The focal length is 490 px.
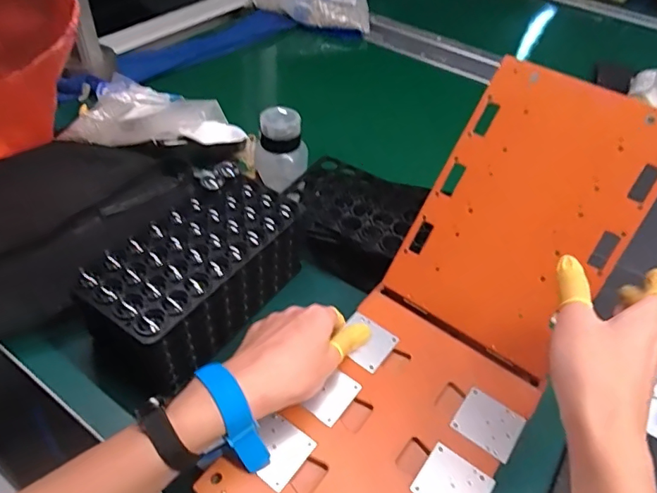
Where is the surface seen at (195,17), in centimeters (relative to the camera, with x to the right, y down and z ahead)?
(-25.8, -44.3, 95.4)

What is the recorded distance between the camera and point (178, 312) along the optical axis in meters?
0.375

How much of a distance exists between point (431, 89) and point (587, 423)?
2.559ft

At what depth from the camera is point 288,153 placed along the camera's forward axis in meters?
0.543

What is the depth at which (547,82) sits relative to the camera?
417 mm

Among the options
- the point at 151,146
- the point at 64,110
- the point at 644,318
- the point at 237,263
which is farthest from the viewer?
the point at 64,110

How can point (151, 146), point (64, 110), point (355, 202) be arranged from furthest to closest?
point (64, 110), point (151, 146), point (355, 202)

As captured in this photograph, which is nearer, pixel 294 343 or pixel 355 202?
pixel 294 343

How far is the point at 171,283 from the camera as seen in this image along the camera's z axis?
39.9cm

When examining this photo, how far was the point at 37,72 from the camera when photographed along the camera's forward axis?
483 millimetres

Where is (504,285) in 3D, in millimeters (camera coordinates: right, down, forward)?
(151, 34, 422)

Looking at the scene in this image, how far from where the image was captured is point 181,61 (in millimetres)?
829

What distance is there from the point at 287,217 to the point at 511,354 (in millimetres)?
230

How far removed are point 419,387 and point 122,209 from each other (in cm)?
35.1

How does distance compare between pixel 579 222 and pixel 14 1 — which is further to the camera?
pixel 14 1

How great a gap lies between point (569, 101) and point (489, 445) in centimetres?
28.5

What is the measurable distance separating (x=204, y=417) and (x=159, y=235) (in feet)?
0.596

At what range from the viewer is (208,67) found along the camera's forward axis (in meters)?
0.868

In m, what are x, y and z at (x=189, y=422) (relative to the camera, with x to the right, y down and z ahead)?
(-0.089, 0.114, 0.318)

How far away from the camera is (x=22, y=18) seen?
56.0 centimetres

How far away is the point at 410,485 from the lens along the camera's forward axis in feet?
1.162

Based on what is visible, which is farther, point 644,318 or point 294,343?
point 294,343

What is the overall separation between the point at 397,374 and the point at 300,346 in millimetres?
97
